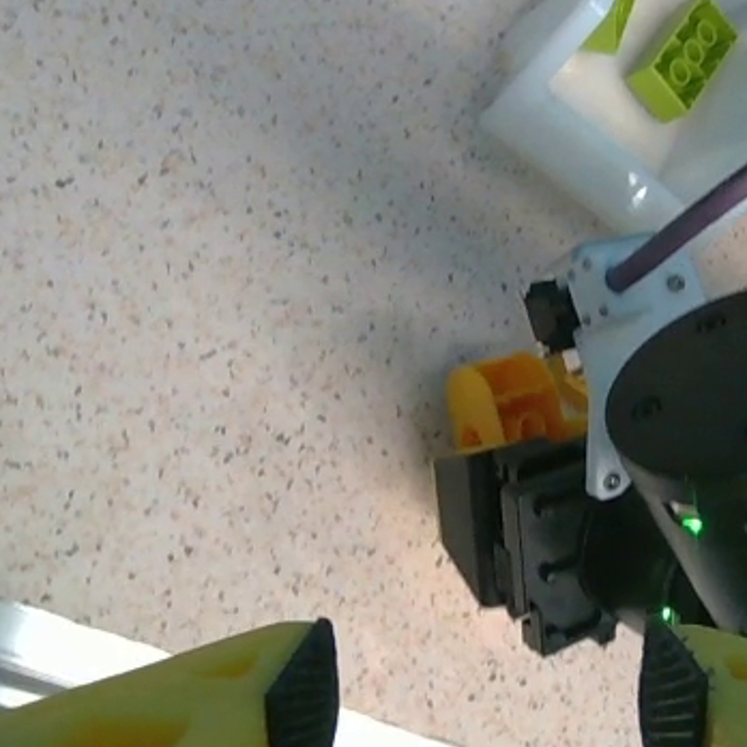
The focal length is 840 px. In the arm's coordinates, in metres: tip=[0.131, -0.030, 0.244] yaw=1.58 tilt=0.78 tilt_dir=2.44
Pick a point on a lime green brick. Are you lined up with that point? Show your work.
Lime green brick: at (685, 56)
Where the gripper would land if lowered straight down: (132, 503)
Error right in the picture ≈ 0.249 m
Error up in the picture ≈ 0.215 m
Picture right, in the arm's axes = (cos(yaw), sin(yaw)) = (cos(1.58), sin(1.58)) = (-0.009, 1.000)
Picture up, in the arm's axes = (-sin(yaw), cos(yaw)) = (-1.000, -0.009)
Move = error right × picture right + error up × picture up = 0.249 × (-0.009, 1.000) + 0.215 × (-1.000, -0.009) = (-0.217, 0.247) m
Goal = tip + move = (0.131, -0.030) + (-0.217, 0.247) = (-0.086, 0.217) m
Distance to move = √((-0.217)² + 0.247²) = 0.329 m
Lined up (within 0.02 m)? 0.329 ≥ 0.02, so no
